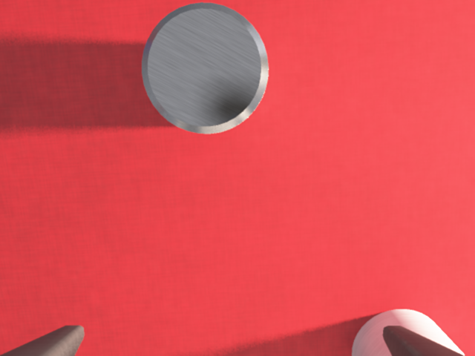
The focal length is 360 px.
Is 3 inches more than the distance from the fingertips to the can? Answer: No
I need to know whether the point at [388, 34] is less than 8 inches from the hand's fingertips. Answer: No
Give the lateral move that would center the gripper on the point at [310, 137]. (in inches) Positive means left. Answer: -2.6
